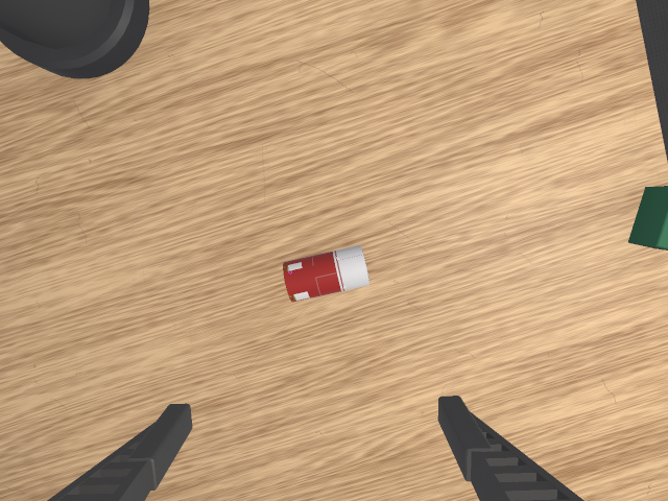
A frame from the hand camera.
**Question:** Checking: how far is the spot at (327, 391) from my camera right now?
**Answer:** 0.257 m.

**Question:** How far away does the battery at (326, 273) sit from the point where this was shot?
**Answer:** 0.221 m.

**Question:** is the block at (651, 219) further away than 0.5 m from cam
Yes or no?
**Answer:** No.

**Question:** Q: distance between the battery at (326, 273) and the spot at (237, 367)?
**Answer:** 0.097 m.

**Question:** Next, the distance between the spot at (188, 2) and the block at (651, 219).
**Answer:** 0.316 m.

**Question:** For the log: distance between the spot at (501, 357) and the spot at (327, 391)?
**Answer:** 0.123 m.

